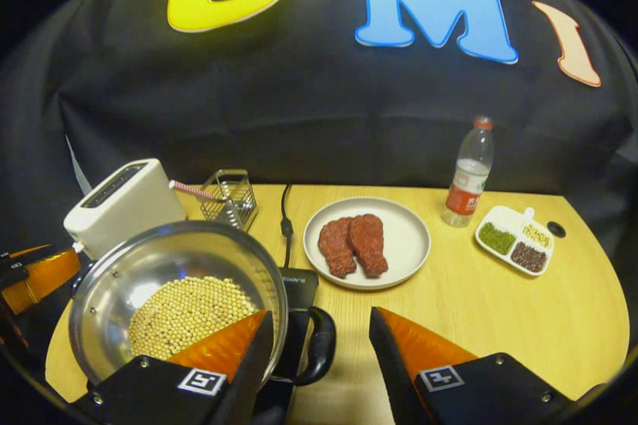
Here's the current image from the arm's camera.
(1) The plate at pixel 406,232 width?
Solution: ~8 inches
